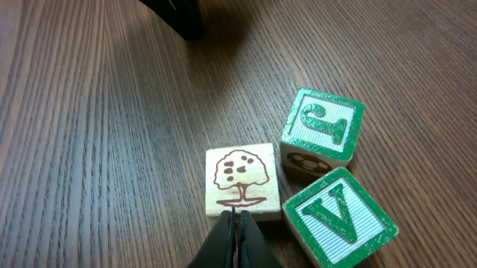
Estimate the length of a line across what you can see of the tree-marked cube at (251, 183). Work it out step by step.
True span ≈ 2.9 cm
Edges: (206, 187), (277, 181)
Span in pixels = √((277 - 206)² + (187 - 181)²) = 71 px
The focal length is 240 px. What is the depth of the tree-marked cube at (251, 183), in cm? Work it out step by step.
Depth = focal length × true span / span in pixels = 240 × 2.9 / 71 = 9.8 cm
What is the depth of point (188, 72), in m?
0.17
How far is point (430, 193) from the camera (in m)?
0.11
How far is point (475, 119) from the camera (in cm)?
12.1
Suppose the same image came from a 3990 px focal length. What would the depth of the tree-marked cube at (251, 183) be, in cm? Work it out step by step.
Depth = focal length × true span / span in pixels = 3990 × 2.9 / 71 = 163.0 cm
